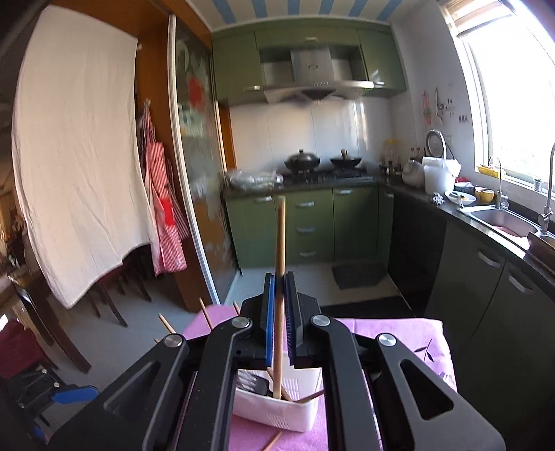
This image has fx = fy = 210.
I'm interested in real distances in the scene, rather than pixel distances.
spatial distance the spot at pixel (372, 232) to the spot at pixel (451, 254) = 1.00 meters
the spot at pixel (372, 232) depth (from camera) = 1.72 meters
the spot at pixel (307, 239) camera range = 1.79 meters
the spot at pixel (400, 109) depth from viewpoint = 1.61 meters
